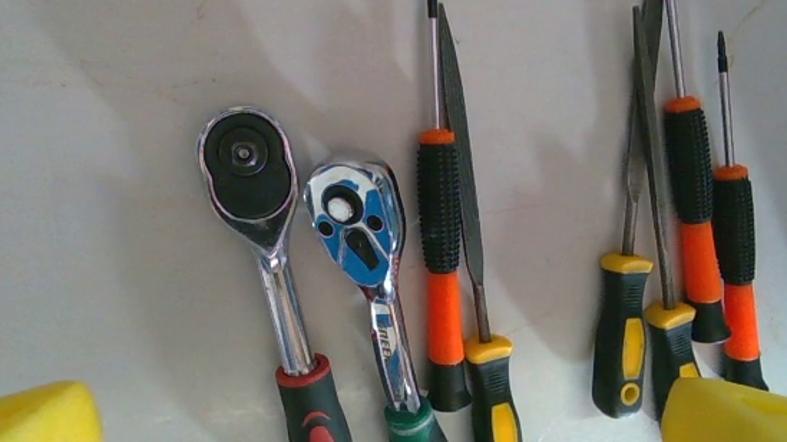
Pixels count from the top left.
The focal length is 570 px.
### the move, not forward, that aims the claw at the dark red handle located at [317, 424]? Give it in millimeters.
Left by 19 millimeters, then down by 67 millimeters

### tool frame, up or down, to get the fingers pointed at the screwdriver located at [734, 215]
Down

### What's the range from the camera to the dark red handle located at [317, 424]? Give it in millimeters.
Roughly 175 millimeters

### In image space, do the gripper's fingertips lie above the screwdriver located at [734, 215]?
No

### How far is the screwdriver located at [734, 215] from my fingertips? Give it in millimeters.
Roughly 181 millimeters

